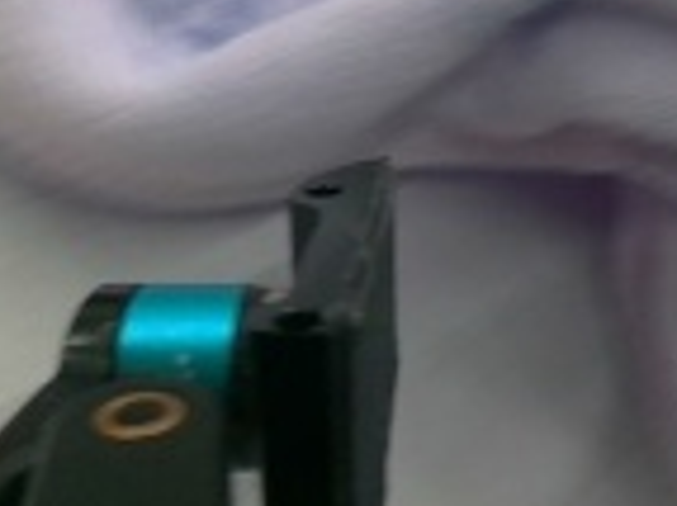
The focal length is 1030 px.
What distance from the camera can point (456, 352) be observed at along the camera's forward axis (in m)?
0.140

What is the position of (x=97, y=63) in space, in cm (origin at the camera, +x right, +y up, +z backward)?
(-2.6, 2.1, -11.5)

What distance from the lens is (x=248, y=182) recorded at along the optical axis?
4.75 inches

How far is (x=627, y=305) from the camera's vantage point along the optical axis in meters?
0.148

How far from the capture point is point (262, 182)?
4.81 inches

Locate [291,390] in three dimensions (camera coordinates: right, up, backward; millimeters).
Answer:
(-3, -10, -74)

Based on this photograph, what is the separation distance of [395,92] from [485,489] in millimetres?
51

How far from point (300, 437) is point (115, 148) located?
49mm

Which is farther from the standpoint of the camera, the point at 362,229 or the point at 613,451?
the point at 613,451

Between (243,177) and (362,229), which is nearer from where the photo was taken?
(362,229)

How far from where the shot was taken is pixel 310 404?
74 millimetres

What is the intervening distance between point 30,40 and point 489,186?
74mm

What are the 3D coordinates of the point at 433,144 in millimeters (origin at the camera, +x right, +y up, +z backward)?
(13, 15, -137)

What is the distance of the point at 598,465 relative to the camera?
0.134 m

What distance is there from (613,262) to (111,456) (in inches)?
4.14

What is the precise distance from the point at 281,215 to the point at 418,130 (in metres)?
0.021

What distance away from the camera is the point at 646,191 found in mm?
154

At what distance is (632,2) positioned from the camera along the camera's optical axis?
120 millimetres

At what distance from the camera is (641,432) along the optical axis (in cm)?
13.9
